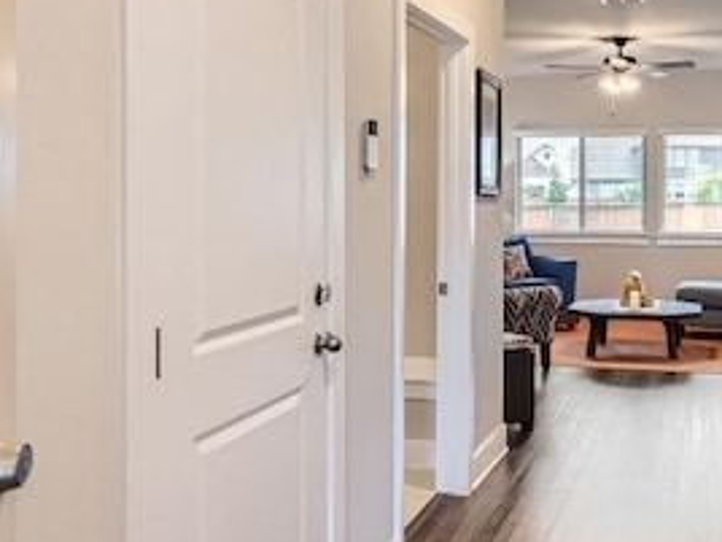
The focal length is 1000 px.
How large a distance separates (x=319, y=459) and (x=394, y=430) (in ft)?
2.19

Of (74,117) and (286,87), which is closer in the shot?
(74,117)

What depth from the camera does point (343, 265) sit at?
8.96ft

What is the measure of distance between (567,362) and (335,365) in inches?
208

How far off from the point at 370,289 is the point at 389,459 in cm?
60

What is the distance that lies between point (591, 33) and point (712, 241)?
10.4 ft

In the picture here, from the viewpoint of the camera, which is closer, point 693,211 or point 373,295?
point 373,295

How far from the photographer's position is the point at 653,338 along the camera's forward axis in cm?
880

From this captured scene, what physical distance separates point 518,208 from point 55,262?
362 inches

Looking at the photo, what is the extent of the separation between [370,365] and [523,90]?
784 centimetres

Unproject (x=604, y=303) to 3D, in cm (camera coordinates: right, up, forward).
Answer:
(200, -26, 801)

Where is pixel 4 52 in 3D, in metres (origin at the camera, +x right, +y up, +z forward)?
(-0.35, 0.22, 1.01)

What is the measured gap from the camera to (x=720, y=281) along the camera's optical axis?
9525mm

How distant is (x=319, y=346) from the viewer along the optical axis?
8.52 feet

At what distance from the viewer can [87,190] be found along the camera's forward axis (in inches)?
67.0

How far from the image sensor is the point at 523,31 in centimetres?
759

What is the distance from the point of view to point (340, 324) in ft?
8.94

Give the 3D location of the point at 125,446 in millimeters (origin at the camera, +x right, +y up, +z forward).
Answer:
(-407, -303, 1835)

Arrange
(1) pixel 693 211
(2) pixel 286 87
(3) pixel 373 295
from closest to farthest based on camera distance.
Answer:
1. (2) pixel 286 87
2. (3) pixel 373 295
3. (1) pixel 693 211

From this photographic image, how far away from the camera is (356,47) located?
9.34ft

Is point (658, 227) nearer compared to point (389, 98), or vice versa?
point (389, 98)

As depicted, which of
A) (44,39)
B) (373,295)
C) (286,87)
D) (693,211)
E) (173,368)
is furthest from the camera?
(693,211)

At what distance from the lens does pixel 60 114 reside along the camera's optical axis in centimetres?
162
